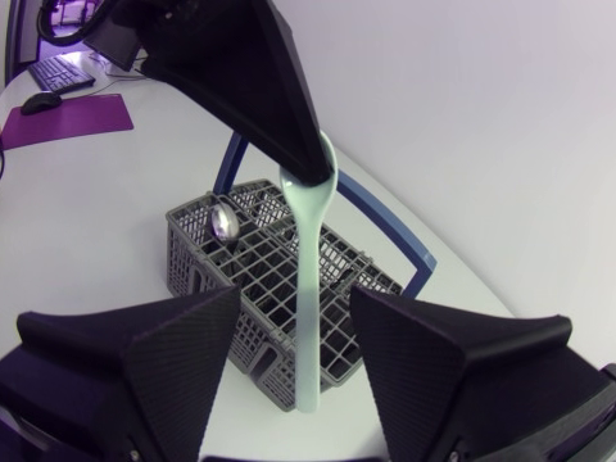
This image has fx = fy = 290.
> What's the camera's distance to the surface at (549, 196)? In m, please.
0.470 meters
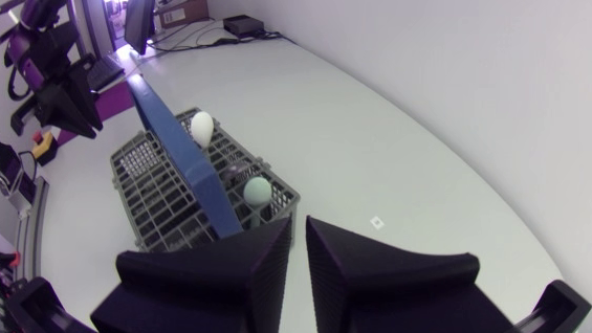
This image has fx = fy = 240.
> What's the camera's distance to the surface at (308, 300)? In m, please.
0.256 meters
